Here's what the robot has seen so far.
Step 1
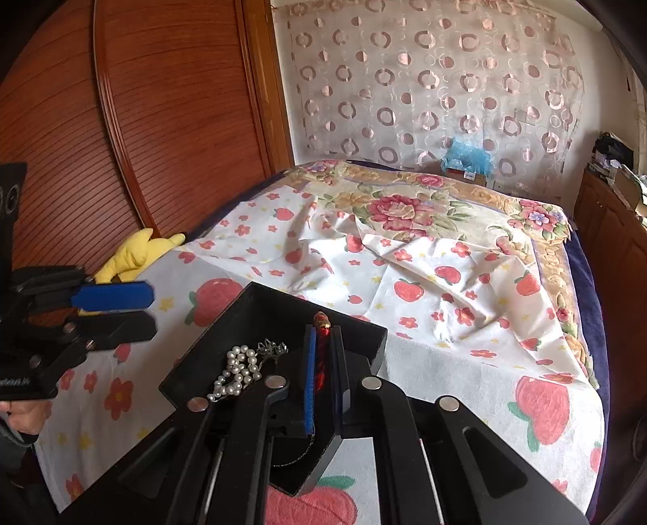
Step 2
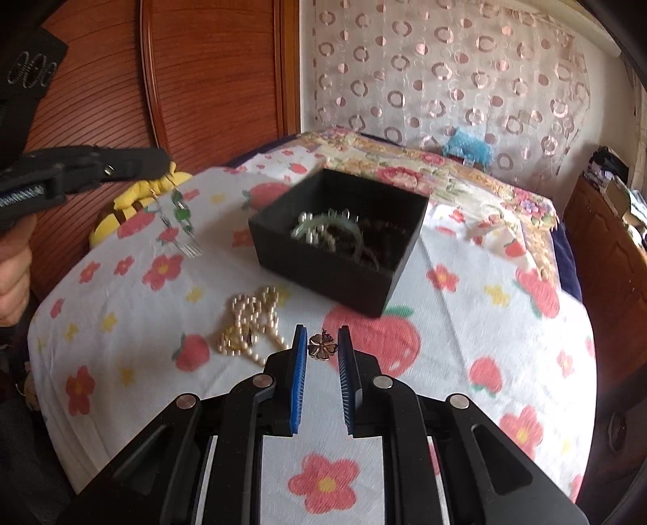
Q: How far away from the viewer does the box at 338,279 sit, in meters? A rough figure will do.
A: 0.19
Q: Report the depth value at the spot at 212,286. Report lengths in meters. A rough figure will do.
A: 0.22
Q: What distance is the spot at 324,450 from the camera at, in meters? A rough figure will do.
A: 0.13
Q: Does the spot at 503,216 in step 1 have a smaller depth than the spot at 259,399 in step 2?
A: no
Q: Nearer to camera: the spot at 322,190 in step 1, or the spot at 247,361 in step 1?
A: spot at 247,361 in step 1
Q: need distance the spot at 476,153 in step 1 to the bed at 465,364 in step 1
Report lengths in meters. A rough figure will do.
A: 1.76
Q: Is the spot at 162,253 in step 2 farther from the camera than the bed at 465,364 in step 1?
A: yes
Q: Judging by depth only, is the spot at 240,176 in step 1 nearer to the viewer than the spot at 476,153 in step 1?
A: yes
